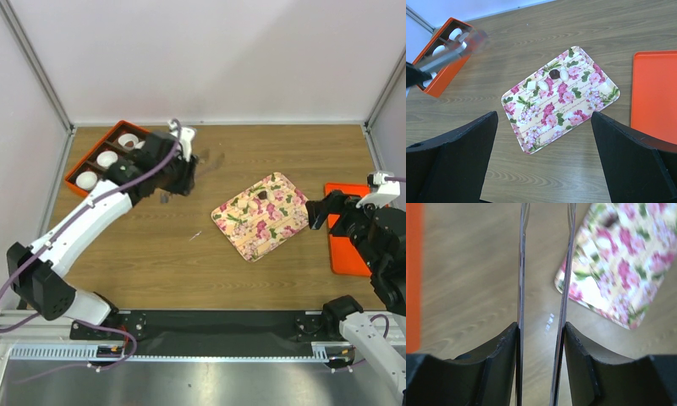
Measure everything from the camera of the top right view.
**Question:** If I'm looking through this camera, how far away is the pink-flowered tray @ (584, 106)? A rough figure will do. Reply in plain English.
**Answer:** 44 cm.

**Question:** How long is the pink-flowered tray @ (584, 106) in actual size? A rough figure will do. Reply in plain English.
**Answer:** Around 30 cm, longest side.

